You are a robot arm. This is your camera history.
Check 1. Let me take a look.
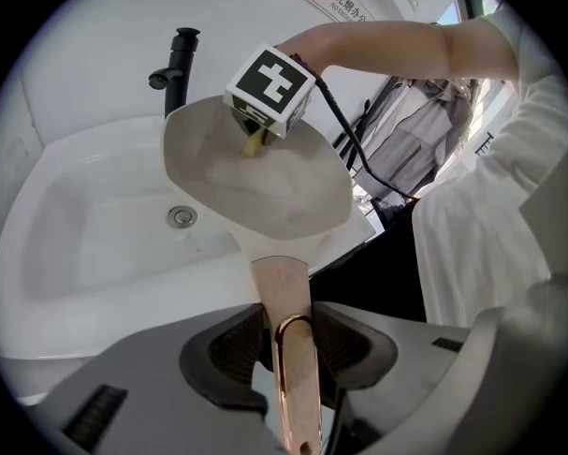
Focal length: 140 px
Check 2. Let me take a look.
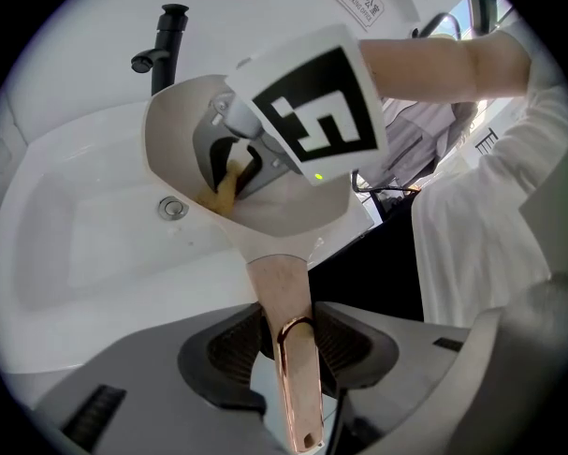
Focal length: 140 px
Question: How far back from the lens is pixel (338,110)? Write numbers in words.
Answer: seven centimetres

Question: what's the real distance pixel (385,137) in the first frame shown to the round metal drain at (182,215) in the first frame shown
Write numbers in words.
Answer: eighty-one centimetres

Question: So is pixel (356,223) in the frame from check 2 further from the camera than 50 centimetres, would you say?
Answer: no

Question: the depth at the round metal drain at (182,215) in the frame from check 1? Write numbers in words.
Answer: twenty-six centimetres

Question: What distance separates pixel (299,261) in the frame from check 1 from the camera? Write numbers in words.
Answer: twelve centimetres

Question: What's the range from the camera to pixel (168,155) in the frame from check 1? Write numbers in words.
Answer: twelve centimetres

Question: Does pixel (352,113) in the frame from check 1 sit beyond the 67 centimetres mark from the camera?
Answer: no

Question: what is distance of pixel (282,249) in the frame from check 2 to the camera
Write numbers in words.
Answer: twelve centimetres

